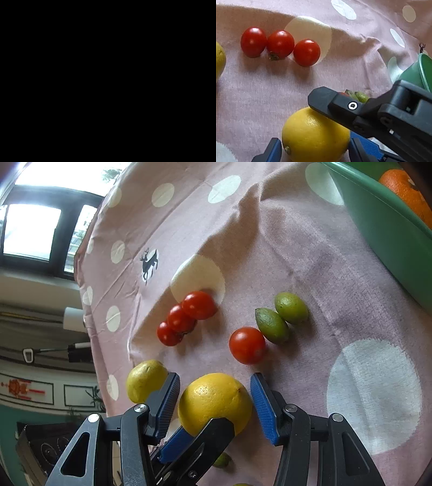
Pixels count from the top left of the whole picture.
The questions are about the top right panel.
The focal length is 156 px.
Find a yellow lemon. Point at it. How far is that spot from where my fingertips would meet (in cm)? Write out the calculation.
Where the fingertips would meet: at (317, 143), depth ≈ 13.1 cm
Yellow lemon: at (314, 139), depth ≈ 9.8 cm
Ahead = object depth - fingertip depth = 9.8 - 13.1 = -3.3 cm
Right of the fingertips ≈ -0.2 cm
Down from the fingertips ≈ -1.1 cm
Straight-line distance = √(ahead² + right² + down²) = √((-3.3)² + (-0.2)² + (-1.1)²) = 3.5 cm
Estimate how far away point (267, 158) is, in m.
0.09
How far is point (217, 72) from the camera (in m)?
0.10
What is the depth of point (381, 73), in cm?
20.2
